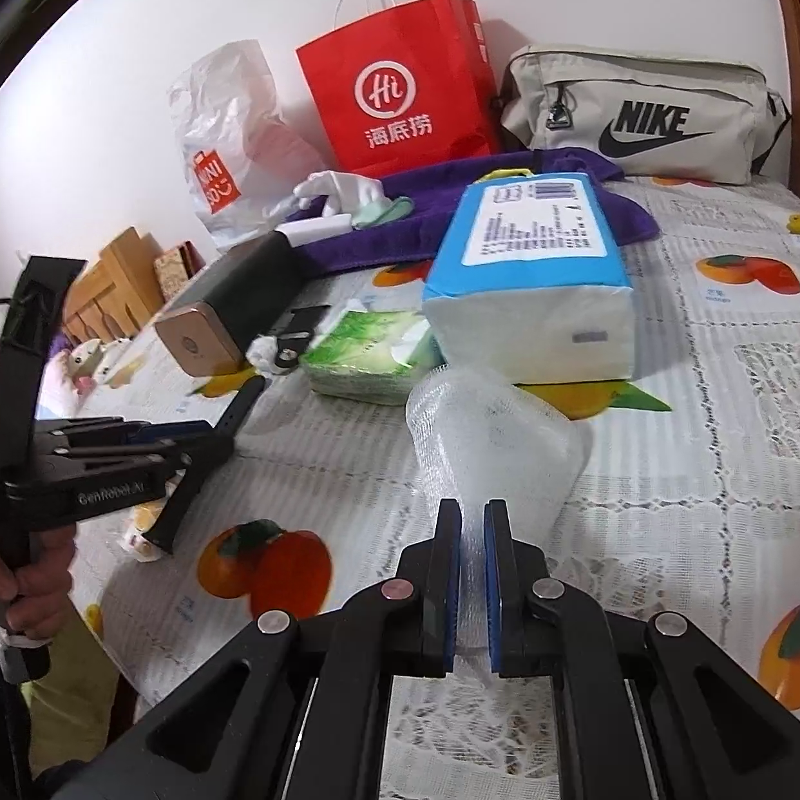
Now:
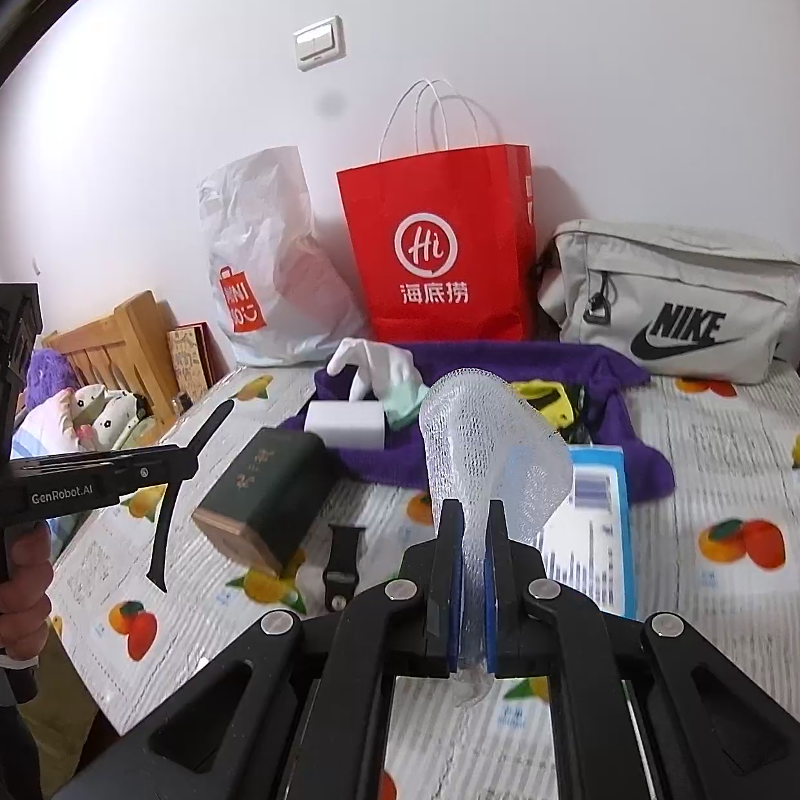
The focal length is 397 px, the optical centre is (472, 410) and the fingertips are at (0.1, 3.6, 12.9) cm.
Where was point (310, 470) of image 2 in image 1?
[276, 270]
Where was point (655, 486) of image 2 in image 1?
[637, 230]
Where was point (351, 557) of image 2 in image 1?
[310, 322]
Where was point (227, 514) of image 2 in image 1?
[188, 302]
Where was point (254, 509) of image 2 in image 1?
[215, 289]
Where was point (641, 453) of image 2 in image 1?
[616, 202]
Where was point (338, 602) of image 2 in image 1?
[288, 354]
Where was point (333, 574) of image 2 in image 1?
[287, 335]
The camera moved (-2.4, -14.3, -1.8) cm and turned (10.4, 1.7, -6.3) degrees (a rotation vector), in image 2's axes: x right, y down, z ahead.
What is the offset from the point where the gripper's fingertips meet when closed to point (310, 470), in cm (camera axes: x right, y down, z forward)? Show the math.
Match in image 1: (276, 270)
Lens distortion: too large to triangulate
Estimated depth ~ 32.3 cm
Right of the camera ~ -14.1 cm
Down from the camera ~ 5.3 cm
Offset = (right, down, depth) - fingertips = (-14.1, 5.3, 32.3) - (0.1, 3.6, 12.9) = (-14.2, 1.7, 19.4) cm
Would closing now pinch that exact spot? no
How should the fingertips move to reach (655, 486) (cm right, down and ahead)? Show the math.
Match in image 1: (637, 230)
Lens distortion: too large to triangulate
Estimated depth ~ 31.5 cm
Right of the camera ~ 15.9 cm
Down from the camera ~ 6.7 cm
Offset = (right, down, depth) - fingertips = (15.9, 6.7, 31.5) - (0.1, 3.6, 12.9) = (15.8, 3.1, 18.6) cm
Would closing now pinch that exact spot? no
